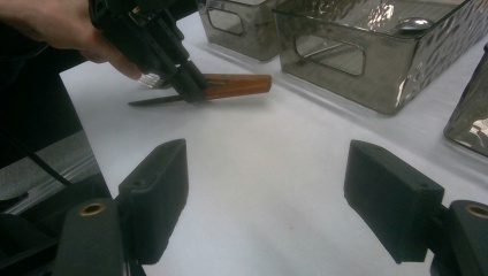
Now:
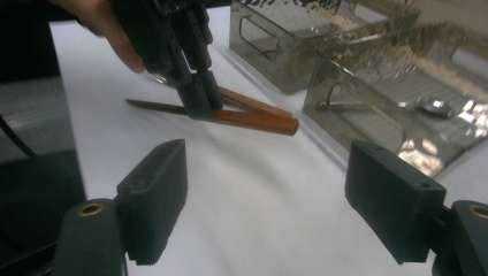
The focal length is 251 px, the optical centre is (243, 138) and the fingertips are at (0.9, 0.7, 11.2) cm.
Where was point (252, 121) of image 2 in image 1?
[235, 90]
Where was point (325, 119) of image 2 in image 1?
[303, 70]
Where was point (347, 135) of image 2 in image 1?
[326, 77]
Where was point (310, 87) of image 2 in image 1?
[280, 46]
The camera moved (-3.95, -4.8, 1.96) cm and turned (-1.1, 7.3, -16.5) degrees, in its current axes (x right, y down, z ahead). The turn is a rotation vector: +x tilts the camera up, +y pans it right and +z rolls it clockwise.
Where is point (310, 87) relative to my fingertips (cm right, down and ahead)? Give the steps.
In image 1: (280, 46)
Lens distortion: small
Corrected for the turn = (280, 46) rotated by (1.1, -7.3, 16.5) degrees = (273, 52)
Disparity in x = 273 - 310 = -37 px
Pixels from centre = 273 - 243 = 30 px
Depth = (focal length * move right - pixels from centre * move ahead) / disparity = (251 * (-3.95) - 30 * 1.96) / (-37) = (-991.45 - 58.8) / (-37) = -1050.25 / (-37) = 28.4 cm
Right of the camera = (x - centre x) * depth / focal length = (310 - 243) * 28.4 / 251 = 7.6 cm
Down from the camera = (y - centre y) * depth / focal length = (87 - 138) * 28.4 / 251 = -5.8 cm
From the fingertips = (right, down, depth) - fingertips = (7.6, -5.8, 28.4) - (0.9, 0.7, 11.2) = (6.7, -6.5, 17.2) cm
Is that point where the fingertips would close? no
